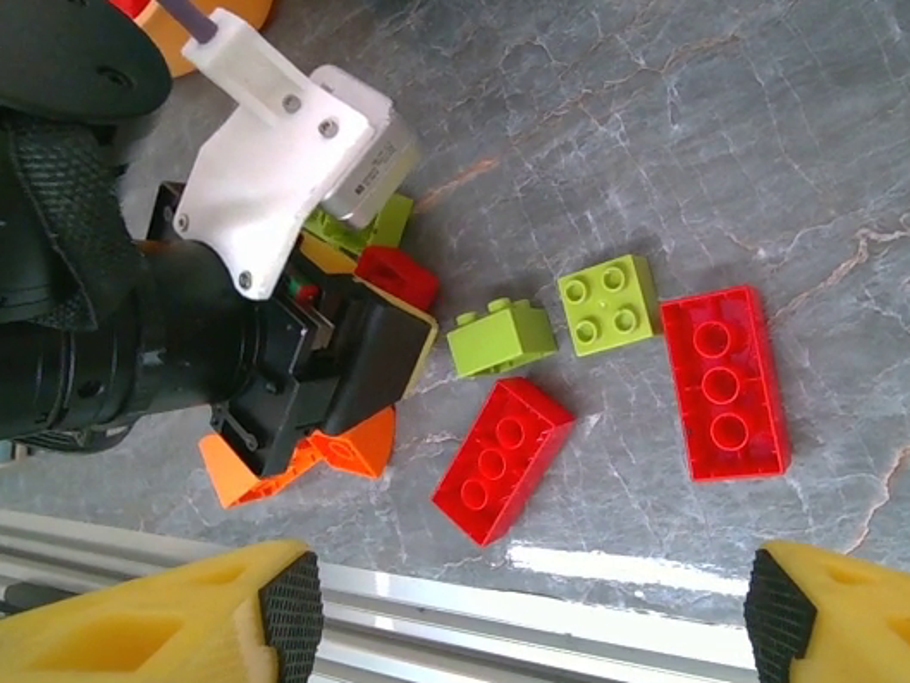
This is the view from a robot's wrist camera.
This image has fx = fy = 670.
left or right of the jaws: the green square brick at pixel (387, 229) left
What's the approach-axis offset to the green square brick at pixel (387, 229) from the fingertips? roughly 226 millimeters
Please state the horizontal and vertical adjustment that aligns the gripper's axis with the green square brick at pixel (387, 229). 66 millimeters left / 26 millimeters down
